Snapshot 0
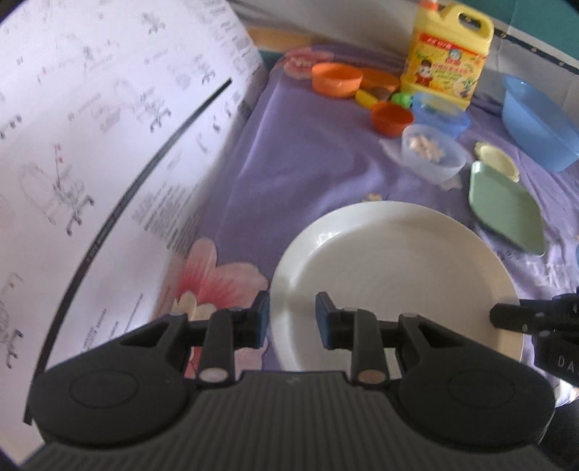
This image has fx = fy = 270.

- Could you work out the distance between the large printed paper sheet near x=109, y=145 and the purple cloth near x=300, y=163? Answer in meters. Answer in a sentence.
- Going straight from the large printed paper sheet near x=109, y=145 to the purple cloth near x=300, y=163 covers 0.223 meters.
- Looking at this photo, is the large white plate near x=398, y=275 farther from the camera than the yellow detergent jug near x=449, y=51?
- Nope.
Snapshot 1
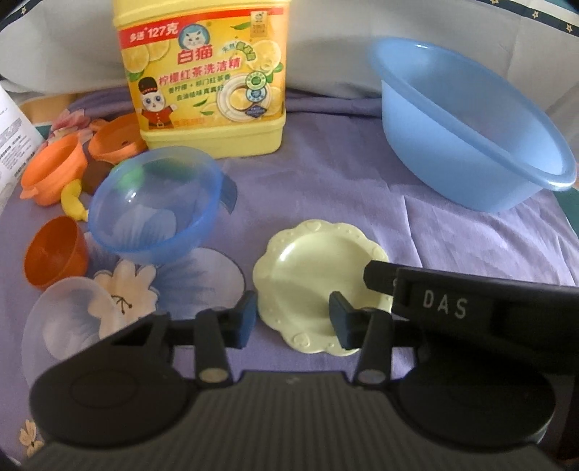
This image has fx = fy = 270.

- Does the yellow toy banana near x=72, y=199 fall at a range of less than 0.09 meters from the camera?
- Nope.
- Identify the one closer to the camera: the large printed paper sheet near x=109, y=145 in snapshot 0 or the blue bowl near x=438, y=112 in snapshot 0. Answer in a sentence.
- Looking at the large printed paper sheet near x=109, y=145 in snapshot 0 and the blue bowl near x=438, y=112 in snapshot 0, the camera sits closer to the large printed paper sheet.
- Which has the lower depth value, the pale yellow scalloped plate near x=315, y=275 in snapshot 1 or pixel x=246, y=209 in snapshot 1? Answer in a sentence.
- Of the pale yellow scalloped plate near x=315, y=275 in snapshot 1 and pixel x=246, y=209 in snapshot 1, nearest the camera position is the pale yellow scalloped plate near x=315, y=275 in snapshot 1.
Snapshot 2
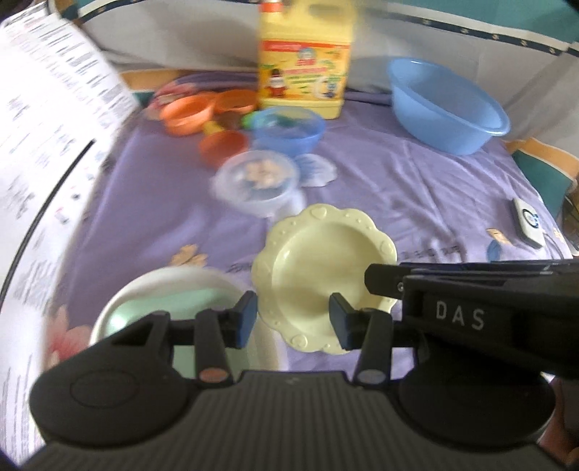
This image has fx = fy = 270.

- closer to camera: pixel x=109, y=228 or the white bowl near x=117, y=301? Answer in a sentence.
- In the depth comparison of pixel x=109, y=228 and the white bowl near x=117, y=301, the closer one is the white bowl near x=117, y=301.
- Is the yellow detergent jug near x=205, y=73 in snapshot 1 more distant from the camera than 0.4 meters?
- Nope.
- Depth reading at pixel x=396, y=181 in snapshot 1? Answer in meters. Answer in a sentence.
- The range from the camera to pixel x=396, y=181 in snapshot 1 is 0.247 meters.
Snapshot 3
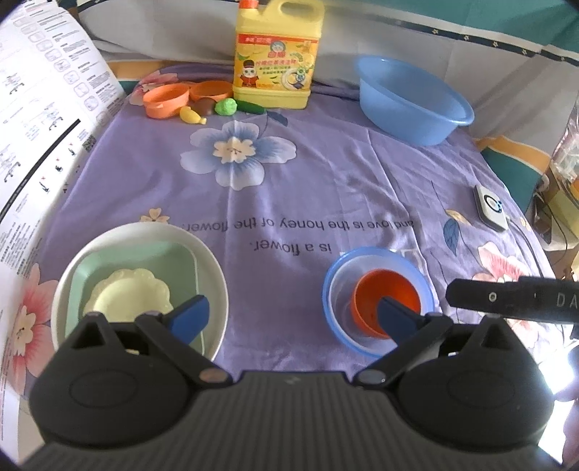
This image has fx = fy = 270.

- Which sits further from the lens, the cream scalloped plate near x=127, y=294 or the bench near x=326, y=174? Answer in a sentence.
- Comparing the cream scalloped plate near x=127, y=294 and the bench near x=326, y=174, the more distant object is the bench.
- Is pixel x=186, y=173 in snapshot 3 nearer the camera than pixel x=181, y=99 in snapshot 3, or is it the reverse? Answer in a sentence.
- Comparing pixel x=186, y=173 in snapshot 3 with pixel x=181, y=99 in snapshot 3, the nearer to the camera is pixel x=186, y=173 in snapshot 3.
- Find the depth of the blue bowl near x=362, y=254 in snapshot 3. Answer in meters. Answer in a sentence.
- The distance between the lens and the blue bowl near x=362, y=254 in snapshot 3 is 0.240 meters.
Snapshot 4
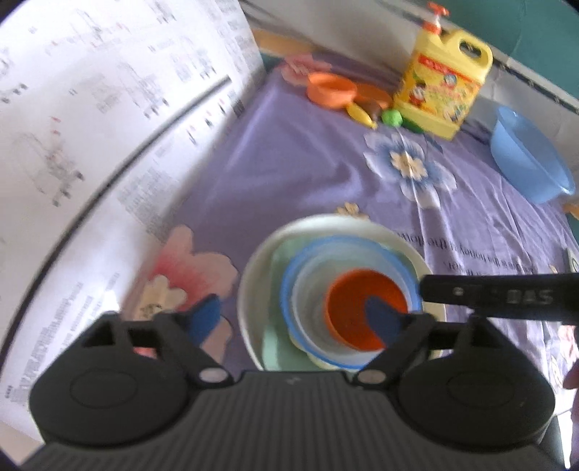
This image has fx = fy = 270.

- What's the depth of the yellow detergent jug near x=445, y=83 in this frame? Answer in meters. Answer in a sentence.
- The yellow detergent jug near x=445, y=83 lies at roughly 0.375 meters from the camera.
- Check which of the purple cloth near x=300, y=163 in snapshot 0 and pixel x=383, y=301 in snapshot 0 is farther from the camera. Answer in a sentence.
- Comparing pixel x=383, y=301 in snapshot 0 and the purple cloth near x=300, y=163 in snapshot 0, the more distant object is the purple cloth near x=300, y=163 in snapshot 0.
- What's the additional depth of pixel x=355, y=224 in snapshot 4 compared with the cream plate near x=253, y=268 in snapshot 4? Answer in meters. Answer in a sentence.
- The additional distance from the camera to pixel x=355, y=224 in snapshot 4, beyond the cream plate near x=253, y=268 in snapshot 4, is 0.043 meters.
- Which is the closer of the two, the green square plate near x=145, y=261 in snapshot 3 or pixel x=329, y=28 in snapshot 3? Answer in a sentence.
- Checking the green square plate near x=145, y=261 in snapshot 3 against pixel x=329, y=28 in snapshot 3, the one with less depth is the green square plate near x=145, y=261 in snapshot 3.
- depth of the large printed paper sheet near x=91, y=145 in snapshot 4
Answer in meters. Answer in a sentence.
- The distance from the camera to the large printed paper sheet near x=91, y=145 in snapshot 4 is 0.204 meters.
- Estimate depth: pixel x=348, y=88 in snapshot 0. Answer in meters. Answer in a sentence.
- Looking through the camera, pixel x=348, y=88 in snapshot 0 is about 0.404 meters away.
